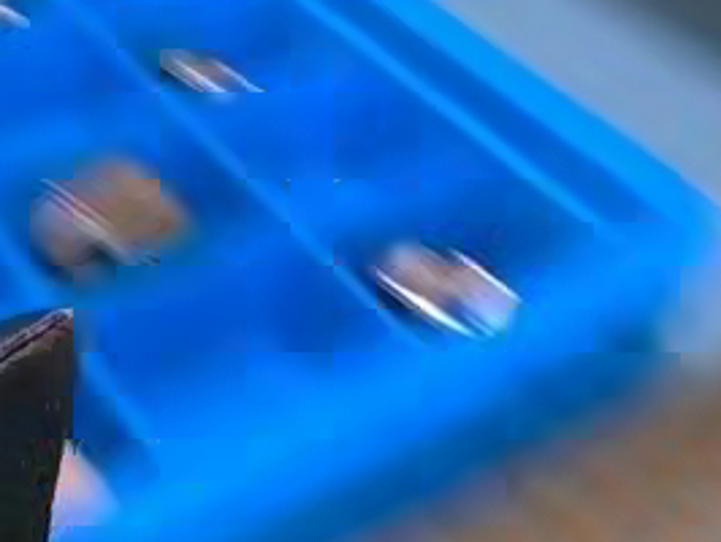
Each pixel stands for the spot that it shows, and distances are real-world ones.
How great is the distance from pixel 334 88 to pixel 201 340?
0.09m

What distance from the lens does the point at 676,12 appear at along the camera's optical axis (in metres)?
0.42

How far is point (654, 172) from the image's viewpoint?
225 millimetres

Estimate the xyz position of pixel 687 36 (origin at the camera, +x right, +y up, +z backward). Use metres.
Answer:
(0.125, 0.090, -0.411)

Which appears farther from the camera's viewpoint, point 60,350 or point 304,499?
point 304,499

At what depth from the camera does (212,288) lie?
0.22 meters

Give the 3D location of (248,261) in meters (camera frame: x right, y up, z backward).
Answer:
(-0.023, 0.002, -0.221)

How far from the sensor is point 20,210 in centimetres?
22.7

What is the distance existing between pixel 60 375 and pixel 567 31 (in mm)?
333

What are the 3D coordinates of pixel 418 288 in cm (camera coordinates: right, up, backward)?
(1.2, -0.4, -23.0)

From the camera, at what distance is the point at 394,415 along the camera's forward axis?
0.17 meters

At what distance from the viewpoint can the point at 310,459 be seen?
158mm

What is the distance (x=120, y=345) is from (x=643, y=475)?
0.11 m

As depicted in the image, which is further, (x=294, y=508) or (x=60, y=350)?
(x=294, y=508)

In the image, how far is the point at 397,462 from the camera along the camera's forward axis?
0.17 meters

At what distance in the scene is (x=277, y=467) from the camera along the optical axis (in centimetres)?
15.6

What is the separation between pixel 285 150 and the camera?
10.81 inches

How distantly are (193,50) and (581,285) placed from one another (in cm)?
14.7

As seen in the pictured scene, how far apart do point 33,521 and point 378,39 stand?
0.20 m

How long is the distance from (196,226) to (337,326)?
42 mm
